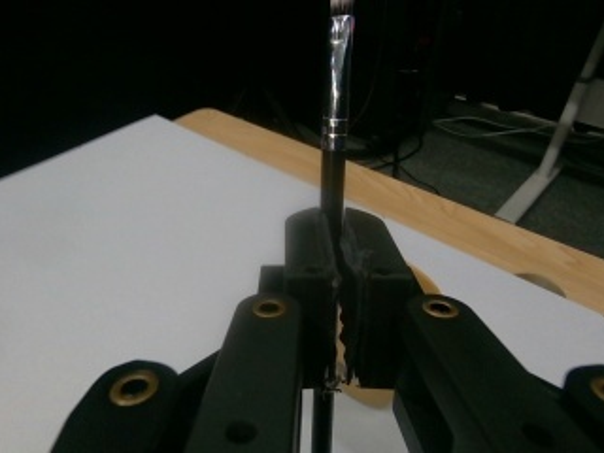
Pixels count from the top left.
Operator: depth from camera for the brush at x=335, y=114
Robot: The depth is 9.3 centimeters.
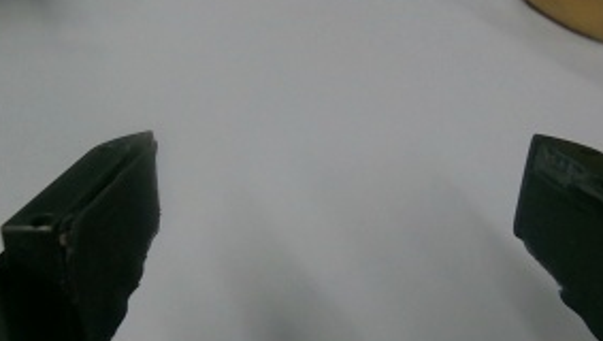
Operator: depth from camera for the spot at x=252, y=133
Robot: The depth is 21.8 centimeters.
